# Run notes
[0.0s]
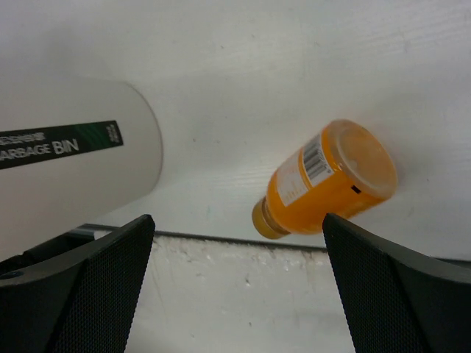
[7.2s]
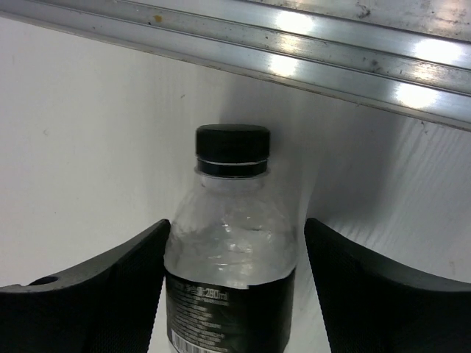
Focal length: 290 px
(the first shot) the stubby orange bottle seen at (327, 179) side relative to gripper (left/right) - right
